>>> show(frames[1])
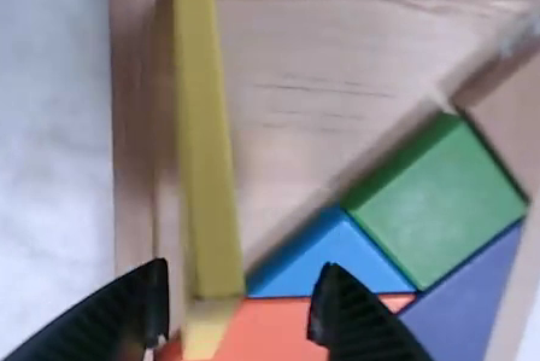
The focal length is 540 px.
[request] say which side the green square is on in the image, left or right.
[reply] right
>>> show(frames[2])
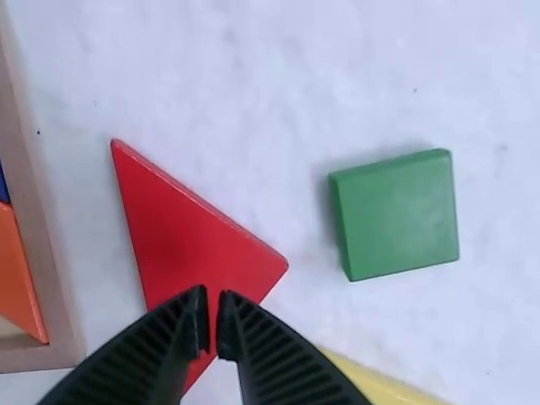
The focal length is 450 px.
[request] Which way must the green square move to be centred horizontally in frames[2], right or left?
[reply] left
